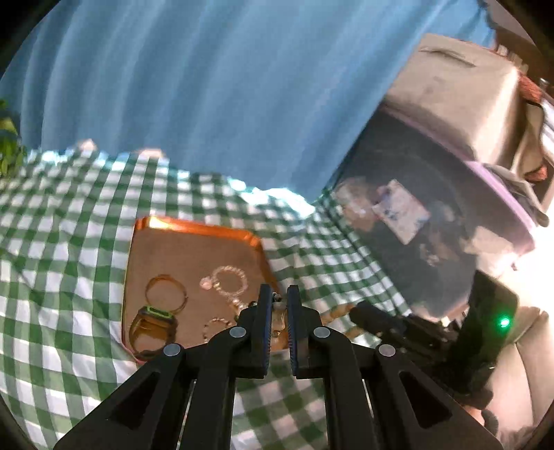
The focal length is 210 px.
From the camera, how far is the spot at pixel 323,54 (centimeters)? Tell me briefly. 35.3 cm, roughly.
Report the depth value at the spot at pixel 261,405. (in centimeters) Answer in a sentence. It's roughly 21.0 cm from the lens.
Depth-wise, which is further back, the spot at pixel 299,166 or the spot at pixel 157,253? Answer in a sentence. The farther one is the spot at pixel 299,166.
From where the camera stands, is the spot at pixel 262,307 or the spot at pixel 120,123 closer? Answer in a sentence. It's the spot at pixel 262,307.
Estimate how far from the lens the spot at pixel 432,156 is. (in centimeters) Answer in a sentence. The camera is 41.2 cm from the spot at pixel 432,156.
